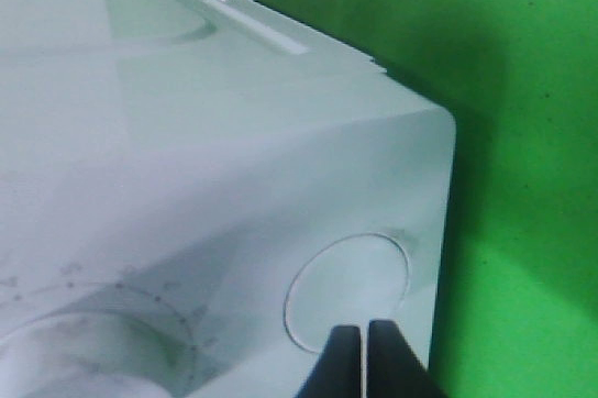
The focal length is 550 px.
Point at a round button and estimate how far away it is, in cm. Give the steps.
Position in the image: (349, 284)
Opposite edges: (283, 319), (406, 258)
Apparent size = √((406 - 283)² + (319 - 258)²) = 137 px
Physical size ≈ 3.4 cm
Depth = focal length × physical size / apparent size = 550 × 3.4 / 137 = 13.6 cm
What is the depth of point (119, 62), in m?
0.141
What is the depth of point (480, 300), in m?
0.160
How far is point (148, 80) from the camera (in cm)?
13.0
